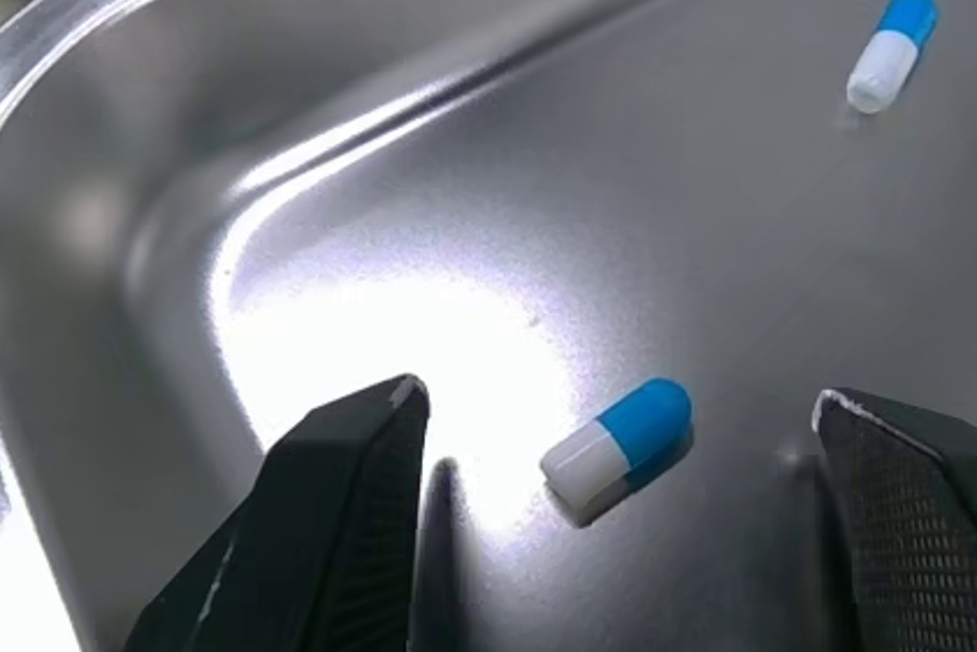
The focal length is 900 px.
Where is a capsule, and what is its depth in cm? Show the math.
Location: (630, 442)
Edge pixels: (554, 493), (687, 400)
Span in pixels = sqrt((687 - 554)^2 + (493 - 400)^2) = 162 px
Real span: about 2.0 cm
Depth = focal length * real span / span in pixels = 900 * 2.0 / 162 = 11.1 cm
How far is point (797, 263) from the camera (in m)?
0.126
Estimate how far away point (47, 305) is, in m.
0.109
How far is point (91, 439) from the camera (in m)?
0.101
